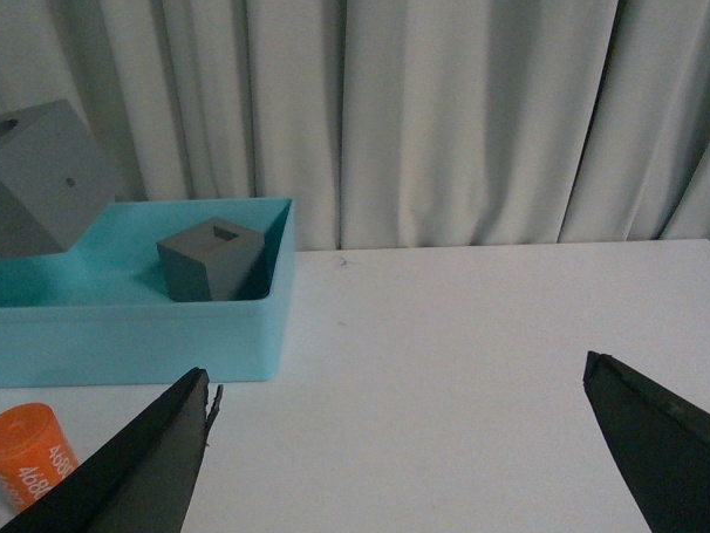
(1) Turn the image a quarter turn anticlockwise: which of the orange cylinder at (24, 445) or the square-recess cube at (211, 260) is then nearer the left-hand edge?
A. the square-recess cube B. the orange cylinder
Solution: A. the square-recess cube
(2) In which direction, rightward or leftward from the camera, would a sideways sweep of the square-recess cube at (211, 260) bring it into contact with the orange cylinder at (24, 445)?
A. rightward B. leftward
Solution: B. leftward
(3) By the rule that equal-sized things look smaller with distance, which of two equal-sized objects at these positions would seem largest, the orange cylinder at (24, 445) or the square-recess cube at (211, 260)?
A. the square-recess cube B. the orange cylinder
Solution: B. the orange cylinder
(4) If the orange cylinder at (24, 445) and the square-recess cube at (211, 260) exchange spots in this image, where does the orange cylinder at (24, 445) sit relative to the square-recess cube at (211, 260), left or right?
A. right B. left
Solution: A. right
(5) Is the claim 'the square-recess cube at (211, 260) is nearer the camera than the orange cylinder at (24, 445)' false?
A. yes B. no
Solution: A. yes
